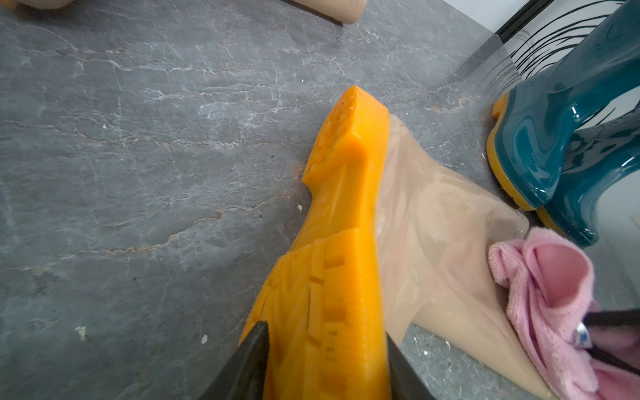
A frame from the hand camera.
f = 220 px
<question>If you want to line up with the teal boot at (547, 106), is it a left or a right move?</question>
<answer>Confirmed: right.</answer>
<question>Robot self-check: advance 500 mm in gripper direction; still short of the teal boot at (547, 106)? Write 1 for yes and 0 for no.</question>
<answer>0</answer>
